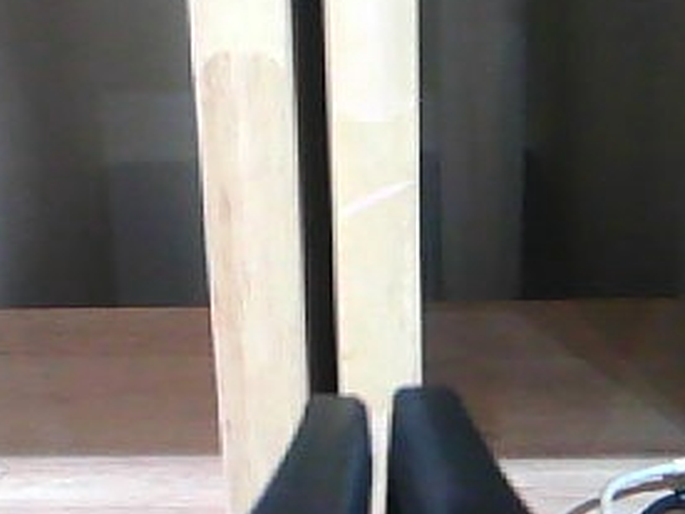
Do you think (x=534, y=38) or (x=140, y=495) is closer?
(x=140, y=495)

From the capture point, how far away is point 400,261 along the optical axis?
238mm

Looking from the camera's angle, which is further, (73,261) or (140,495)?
(73,261)

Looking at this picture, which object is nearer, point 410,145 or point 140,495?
point 410,145

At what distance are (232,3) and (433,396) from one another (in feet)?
0.382

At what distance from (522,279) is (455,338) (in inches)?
4.63

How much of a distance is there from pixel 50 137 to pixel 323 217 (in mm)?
439

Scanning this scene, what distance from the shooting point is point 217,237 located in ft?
0.725

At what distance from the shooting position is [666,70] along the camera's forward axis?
59.6 centimetres

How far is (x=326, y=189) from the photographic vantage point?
8.69 inches

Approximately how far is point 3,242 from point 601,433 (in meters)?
0.337

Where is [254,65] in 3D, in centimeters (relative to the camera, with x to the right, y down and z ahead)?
(-1.5, -3.2, 20.7)

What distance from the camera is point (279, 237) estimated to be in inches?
8.59

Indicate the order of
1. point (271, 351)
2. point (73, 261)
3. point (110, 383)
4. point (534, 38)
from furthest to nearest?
1. point (73, 261)
2. point (534, 38)
3. point (110, 383)
4. point (271, 351)

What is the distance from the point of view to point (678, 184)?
0.613 m

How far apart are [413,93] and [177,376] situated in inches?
12.45

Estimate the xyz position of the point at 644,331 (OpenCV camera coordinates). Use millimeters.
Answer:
(133, 33, 542)

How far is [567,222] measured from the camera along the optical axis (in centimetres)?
63.8

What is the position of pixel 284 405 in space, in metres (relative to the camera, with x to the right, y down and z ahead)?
(-0.011, 0.028, 0.231)

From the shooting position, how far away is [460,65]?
59.8 cm

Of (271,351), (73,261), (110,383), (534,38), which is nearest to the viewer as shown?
(271,351)

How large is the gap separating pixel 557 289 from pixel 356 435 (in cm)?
56.0

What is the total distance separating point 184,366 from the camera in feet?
1.752
